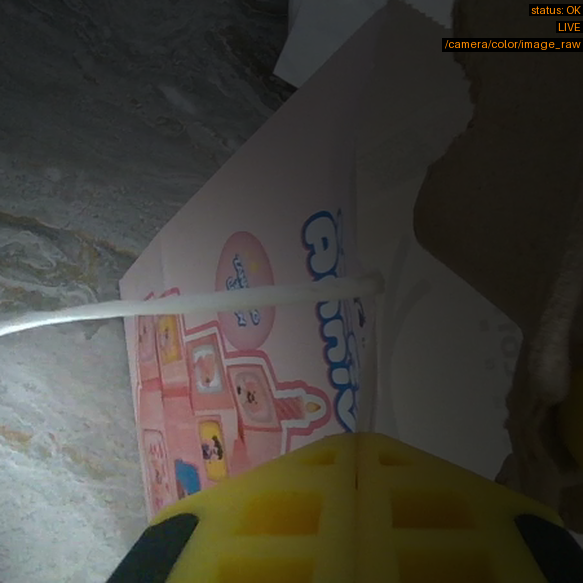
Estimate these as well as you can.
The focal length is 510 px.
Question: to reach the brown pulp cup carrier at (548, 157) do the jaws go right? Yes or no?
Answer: Yes.

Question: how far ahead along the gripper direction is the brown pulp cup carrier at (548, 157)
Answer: 0.3 inches.

